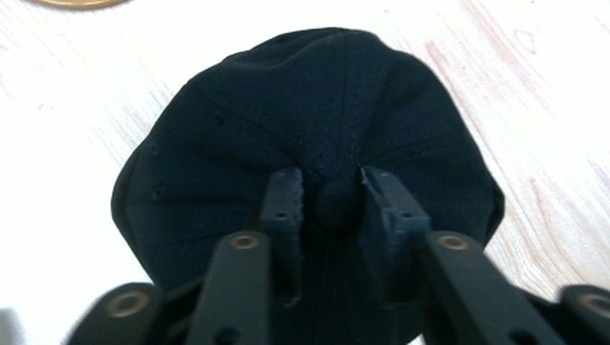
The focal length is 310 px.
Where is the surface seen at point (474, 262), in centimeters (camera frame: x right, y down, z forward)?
(3.4, 1.8, 6.3)

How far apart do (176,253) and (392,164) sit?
9.0 centimetres

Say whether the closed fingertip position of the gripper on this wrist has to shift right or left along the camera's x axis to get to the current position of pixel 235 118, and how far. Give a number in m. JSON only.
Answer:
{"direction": "left", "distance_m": 0.035}

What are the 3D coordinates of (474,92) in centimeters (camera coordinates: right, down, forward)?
(11.4, -5.4, 20.9)

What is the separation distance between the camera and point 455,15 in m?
0.209

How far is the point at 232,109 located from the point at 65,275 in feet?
0.545

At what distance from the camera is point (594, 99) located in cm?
21.4

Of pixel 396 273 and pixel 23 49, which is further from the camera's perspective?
pixel 23 49

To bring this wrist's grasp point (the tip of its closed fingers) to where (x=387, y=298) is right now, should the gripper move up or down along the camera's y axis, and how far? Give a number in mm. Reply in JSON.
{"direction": "down", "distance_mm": 26}

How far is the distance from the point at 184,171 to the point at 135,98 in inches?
4.18

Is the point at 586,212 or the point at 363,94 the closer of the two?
the point at 363,94

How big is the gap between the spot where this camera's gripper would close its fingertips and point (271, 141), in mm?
28

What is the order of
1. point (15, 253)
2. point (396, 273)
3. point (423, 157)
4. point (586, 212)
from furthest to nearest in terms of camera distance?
point (586, 212) > point (15, 253) > point (423, 157) > point (396, 273)

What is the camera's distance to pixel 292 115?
0.379ft

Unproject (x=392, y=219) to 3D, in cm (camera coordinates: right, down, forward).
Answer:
(2.1, 1.2, 7.6)

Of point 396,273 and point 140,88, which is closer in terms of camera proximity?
point 396,273

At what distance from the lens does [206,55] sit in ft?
0.657

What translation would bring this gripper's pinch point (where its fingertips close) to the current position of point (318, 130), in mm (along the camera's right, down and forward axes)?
(-4, -22, 1)

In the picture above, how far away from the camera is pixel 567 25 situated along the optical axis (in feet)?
0.699

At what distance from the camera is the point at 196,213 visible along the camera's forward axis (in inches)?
4.71

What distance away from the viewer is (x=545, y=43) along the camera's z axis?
212 mm

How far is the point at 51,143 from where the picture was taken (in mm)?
194

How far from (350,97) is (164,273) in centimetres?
9.8

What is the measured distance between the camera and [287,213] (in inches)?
3.09

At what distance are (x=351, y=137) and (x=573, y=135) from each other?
19.5 cm

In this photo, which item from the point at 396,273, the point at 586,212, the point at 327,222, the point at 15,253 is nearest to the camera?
the point at 396,273

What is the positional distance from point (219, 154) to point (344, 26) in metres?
0.136
